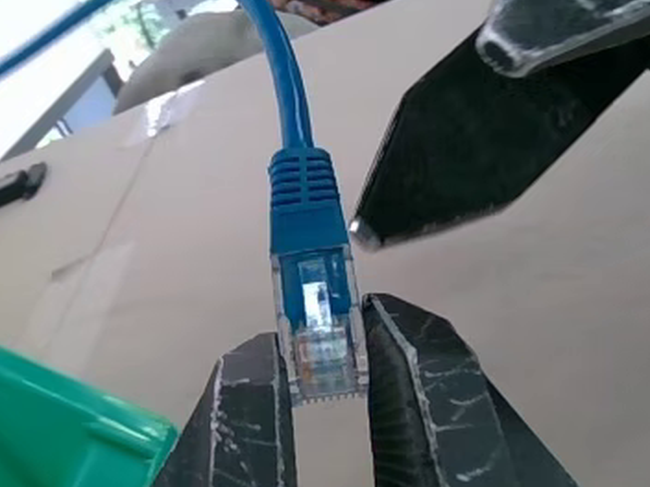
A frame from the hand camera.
Looking at this photo, what's the depth of the plug? Approximately 4.0 in.
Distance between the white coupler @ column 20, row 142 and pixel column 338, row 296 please Not visible.
